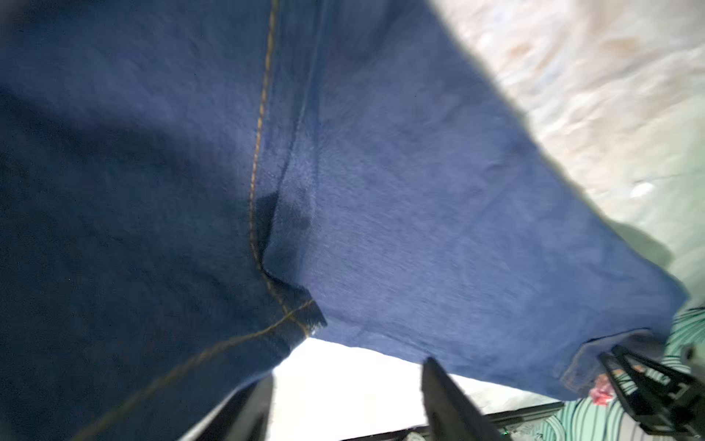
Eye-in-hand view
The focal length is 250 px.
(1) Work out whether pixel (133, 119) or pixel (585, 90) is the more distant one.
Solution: pixel (585, 90)
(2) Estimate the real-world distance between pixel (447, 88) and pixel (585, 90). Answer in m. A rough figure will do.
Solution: approximately 0.09 m
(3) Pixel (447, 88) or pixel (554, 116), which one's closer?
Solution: pixel (447, 88)
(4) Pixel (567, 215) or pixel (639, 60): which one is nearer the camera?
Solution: pixel (639, 60)
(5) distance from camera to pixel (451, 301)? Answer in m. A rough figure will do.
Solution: approximately 0.22 m
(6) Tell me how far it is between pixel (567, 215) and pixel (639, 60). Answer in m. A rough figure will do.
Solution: approximately 0.10 m
